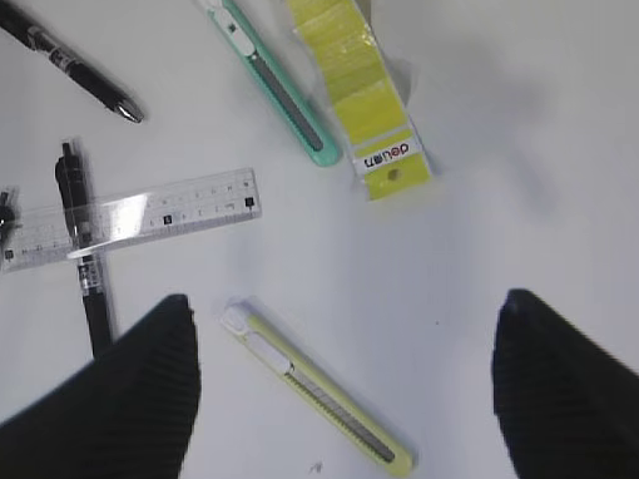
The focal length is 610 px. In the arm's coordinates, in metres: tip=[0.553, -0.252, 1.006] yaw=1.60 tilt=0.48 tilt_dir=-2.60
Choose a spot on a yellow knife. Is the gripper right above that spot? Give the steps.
Yellow knife: pixel (320, 390)
Going straight down, the gripper lands at: (434, 223)
Error right in the picture ≈ -0.061 m
Error up in the picture ≈ -0.089 m
Picture right, in the arm's axes = (cos(yaw), sin(yaw)) = (cos(1.60), sin(1.60)) = (-0.029, 1.000)
Picture up, in the arm's axes = (-sin(yaw), cos(yaw)) = (-1.000, -0.029)
Move = error right × picture right + error up × picture up = -0.061 × (-0.029, 1.000) + (-0.089) × (-1.000, -0.029) = (0.091, -0.058) m
Target = tip + move = (0.553, -0.252) + (0.091, -0.058) = (0.644, -0.310) m
Distance to move = √(0.091² + (-0.058)²) = 0.108 m
Lined up (within 0.02 m)? 0.108 ≥ 0.02, so no
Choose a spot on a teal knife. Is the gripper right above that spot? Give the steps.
Teal knife: pixel (267, 73)
Going straight down, the gripper lands at: (434, 223)
Error right in the picture ≈ -0.095 m
Error up in the picture ≈ 0.085 m
Picture right, in the arm's axes = (cos(yaw), sin(yaw)) = (cos(1.60), sin(1.60)) = (-0.029, 1.000)
Picture up, in the arm's axes = (-sin(yaw), cos(yaw)) = (-1.000, -0.029)
Move = error right × picture right + error up × picture up = -0.095 × (-0.029, 1.000) + 0.085 × (-1.000, -0.029) = (-0.082, -0.097) m
Target = tip + move = (0.553, -0.252) + (-0.082, -0.097) = (0.471, -0.349) m
Distance to move = √((-0.082)² + (-0.097)²) = 0.127 m
Lined up (within 0.02 m)? 0.127 ≥ 0.02, so no
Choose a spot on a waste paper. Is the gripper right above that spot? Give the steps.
Waste paper: pixel (351, 79)
Going straight down, the gripper lands at: (434, 223)
Error right in the picture ≈ -0.045 m
Error up in the picture ≈ 0.078 m
Picture right, in the arm's axes = (cos(yaw), sin(yaw)) = (cos(1.60), sin(1.60)) = (-0.029, 1.000)
Picture up, in the arm's axes = (-sin(yaw), cos(yaw)) = (-1.000, -0.029)
Move = error right × picture right + error up × picture up = -0.045 × (-0.029, 1.000) + 0.078 × (-1.000, -0.029) = (-0.077, -0.047) m
Target = tip + move = (0.553, -0.252) + (-0.077, -0.047) = (0.476, -0.299) m
Distance to move = √((-0.077)² + (-0.047)²) = 0.090 m
Lined up (within 0.02 m)? 0.090 ≥ 0.02, so no
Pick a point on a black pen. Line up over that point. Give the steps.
Black pen: pixel (82, 255)
Going straight down, the gripper lands at: (434, 223)
Error right in the picture ≈ -0.210 m
Error up in the picture ≈ -0.021 m
Picture right, in the arm's axes = (cos(yaw), sin(yaw)) = (cos(1.60), sin(1.60)) = (-0.029, 1.000)
Picture up, in the arm's axes = (-sin(yaw), cos(yaw)) = (-1.000, -0.029)
Move = error right × picture right + error up × picture up = -0.210 × (-0.029, 1.000) + (-0.021) × (-1.000, -0.029) = (0.027, -0.209) m
Target = tip + move = (0.553, -0.252) + (0.027, -0.209) = (0.580, -0.461) m
Distance to move = √(0.027² + (-0.209)²) = 0.211 m
Lined up before the move (within 0.02 m)? 0.211 ≥ 0.02, so no
